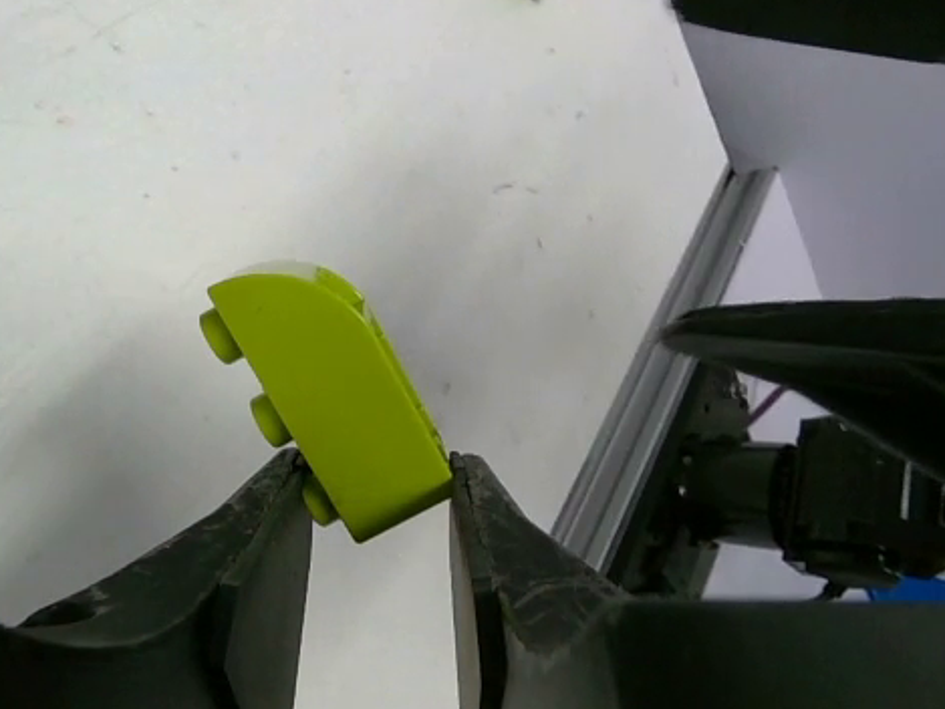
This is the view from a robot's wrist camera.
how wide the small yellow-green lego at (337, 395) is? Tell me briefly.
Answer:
Best guess: 2.5 cm.
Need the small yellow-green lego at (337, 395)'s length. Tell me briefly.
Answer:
4.6 cm, roughly.
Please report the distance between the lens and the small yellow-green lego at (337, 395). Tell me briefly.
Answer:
12.3 cm or so.
